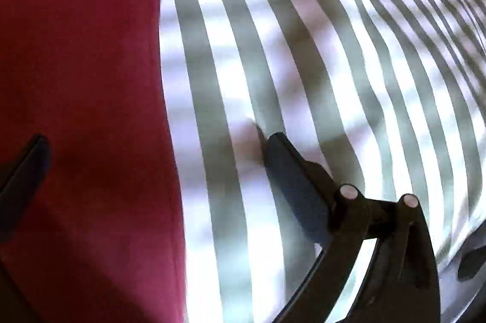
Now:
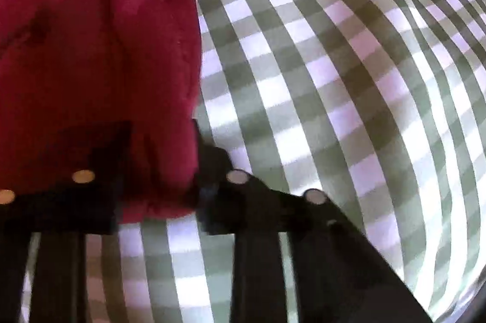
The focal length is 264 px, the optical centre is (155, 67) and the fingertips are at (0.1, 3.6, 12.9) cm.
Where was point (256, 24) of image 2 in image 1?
out of view
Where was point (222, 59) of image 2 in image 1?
[177, 2]
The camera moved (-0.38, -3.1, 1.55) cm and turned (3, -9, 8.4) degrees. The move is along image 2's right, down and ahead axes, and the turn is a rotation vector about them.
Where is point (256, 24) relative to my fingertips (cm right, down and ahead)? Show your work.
In image 1: out of view, so can't triangulate
Estimated depth ≈ 14.6 cm
Right of the camera ≈ 6.0 cm
Down from the camera ≈ -2.6 cm
Offset = (right, down, depth) − fingertips = (6.0, -2.6, 14.6) − (0.1, 3.6, 12.9) = (5.9, -6.2, 1.7) cm
Would the fingertips close on that exact spot? no
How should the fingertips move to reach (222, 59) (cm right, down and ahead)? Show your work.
In image 1: (177, 2)
Lens distortion: small
With the camera's turn undone = (177, 2) rotated by (-3, 9, -8.4) degrees = (210, 10)
Parallax in y = 10 − 59 = -49 px
Pixels from centre = 10 − 67 = -57 px
Depth = (focal length × move down − pixels from centre × move ahead) ÷ parallax = (264 × (-3.1) − (-57) × 1.55) ÷ (-49) = (-818.4 − (-88.35)) ÷ (-49) = -730.05 ÷ (-49) = 14.9 cm
Right of the camera = (x − centre x) × depth ÷ focal length = (222 − 155) × 14.9 ÷ 264 = 3.8 cm
Down from the camera = (y − centre y) × depth ÷ focal length = (59 − 67) × 14.9 ÷ 264 = -0.5 cm
Offset = (right, down, depth) − fingertips = (3.8, -0.5, 14.9) − (0.1, 3.6, 12.9) = (3.7, -4.1, 2.0) cm
Would the fingertips close on that exact spot? no
